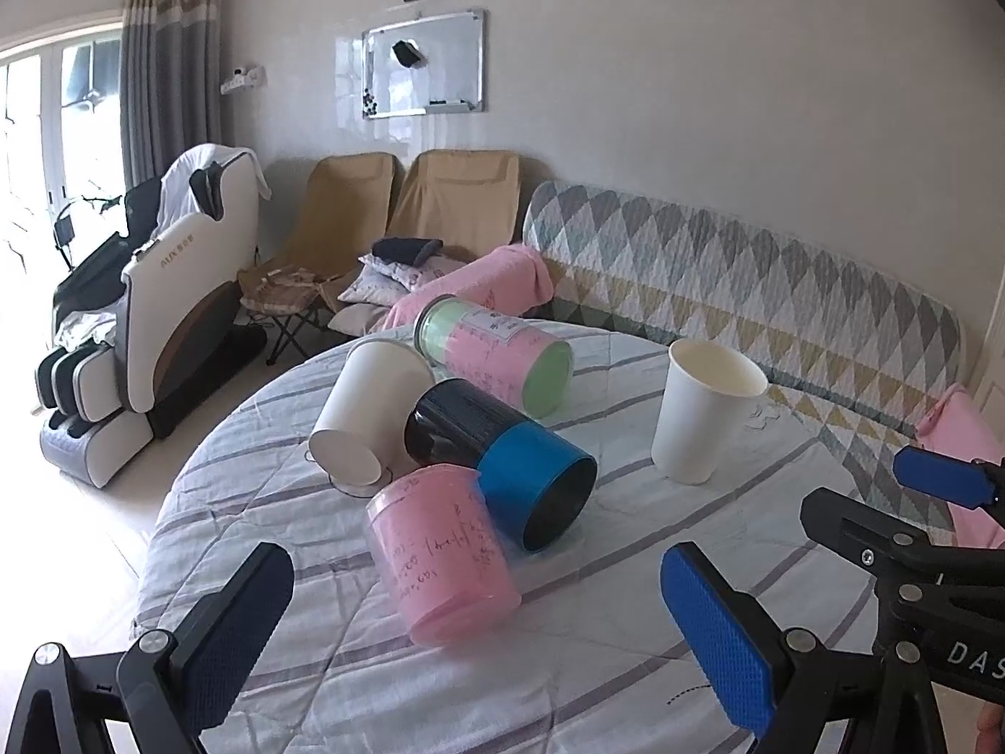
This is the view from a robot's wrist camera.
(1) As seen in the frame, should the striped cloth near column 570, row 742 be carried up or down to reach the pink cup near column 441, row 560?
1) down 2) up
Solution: 2
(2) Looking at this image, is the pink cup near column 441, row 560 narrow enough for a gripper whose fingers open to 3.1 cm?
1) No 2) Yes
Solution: 1
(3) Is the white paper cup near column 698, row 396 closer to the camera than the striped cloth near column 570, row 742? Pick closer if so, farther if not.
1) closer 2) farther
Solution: 2
